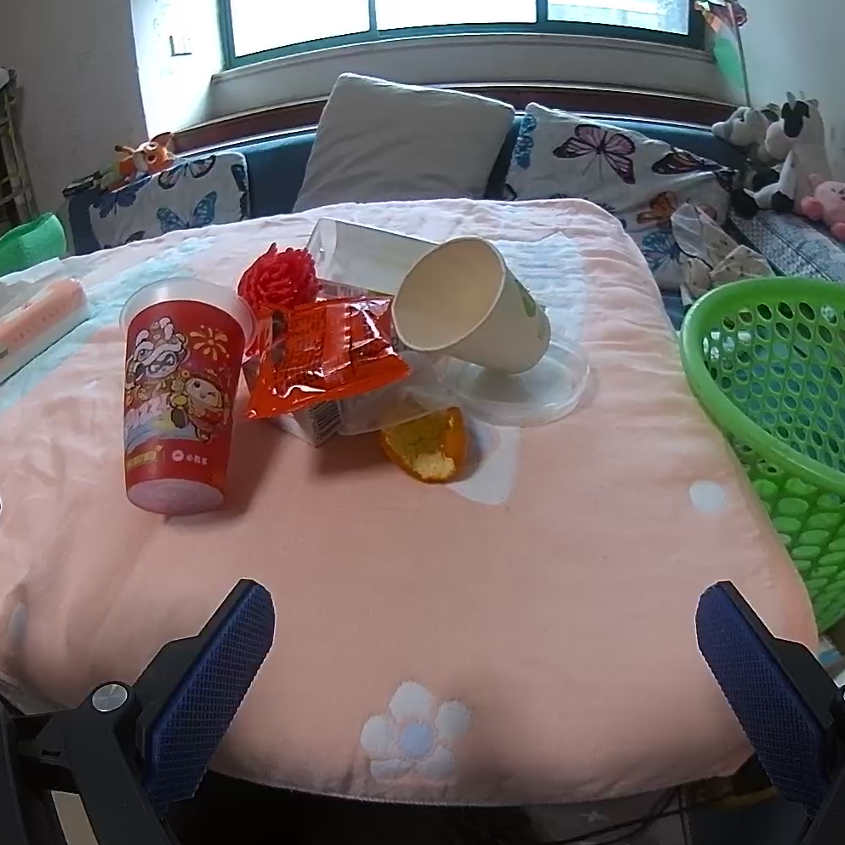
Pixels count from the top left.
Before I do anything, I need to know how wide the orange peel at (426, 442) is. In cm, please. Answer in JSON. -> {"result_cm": 4.3}
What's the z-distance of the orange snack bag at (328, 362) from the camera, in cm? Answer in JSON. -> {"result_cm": 25.2}
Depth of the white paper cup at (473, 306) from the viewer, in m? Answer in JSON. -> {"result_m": 0.293}
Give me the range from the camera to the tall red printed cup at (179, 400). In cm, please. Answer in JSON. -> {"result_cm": 23.7}
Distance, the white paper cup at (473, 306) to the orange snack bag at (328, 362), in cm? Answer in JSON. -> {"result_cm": 9.0}
